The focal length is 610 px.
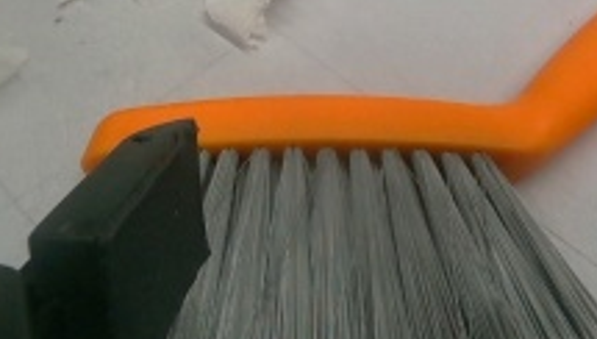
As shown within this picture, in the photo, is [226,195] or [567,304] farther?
[226,195]

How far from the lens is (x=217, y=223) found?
15.1cm

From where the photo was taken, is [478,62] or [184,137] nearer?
[184,137]

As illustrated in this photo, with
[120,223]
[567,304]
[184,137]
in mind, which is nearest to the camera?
[120,223]

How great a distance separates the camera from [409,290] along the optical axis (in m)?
0.135

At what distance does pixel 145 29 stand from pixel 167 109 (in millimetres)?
44

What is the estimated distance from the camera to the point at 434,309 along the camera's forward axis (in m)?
0.132

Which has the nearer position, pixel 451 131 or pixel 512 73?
pixel 451 131

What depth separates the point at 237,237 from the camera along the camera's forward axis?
0.483ft

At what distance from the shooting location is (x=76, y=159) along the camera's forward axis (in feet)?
0.567

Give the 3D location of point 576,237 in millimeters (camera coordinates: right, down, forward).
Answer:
(73, 18, 155)

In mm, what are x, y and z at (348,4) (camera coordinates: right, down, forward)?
(17, -57, 202)

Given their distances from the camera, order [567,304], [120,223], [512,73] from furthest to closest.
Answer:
1. [512,73]
2. [567,304]
3. [120,223]

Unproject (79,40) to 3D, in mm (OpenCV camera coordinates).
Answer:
(-69, -41, 196)

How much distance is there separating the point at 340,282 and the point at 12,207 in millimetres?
90

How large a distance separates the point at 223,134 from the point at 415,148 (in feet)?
0.162

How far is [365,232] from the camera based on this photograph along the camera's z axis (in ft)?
0.468

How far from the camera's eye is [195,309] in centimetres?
14.3

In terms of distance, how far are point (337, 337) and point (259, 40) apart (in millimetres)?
101

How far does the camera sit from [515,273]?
5.30 inches

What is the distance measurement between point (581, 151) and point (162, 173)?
13.2 centimetres

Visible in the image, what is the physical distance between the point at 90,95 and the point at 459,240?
0.116 m

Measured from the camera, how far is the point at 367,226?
143 mm
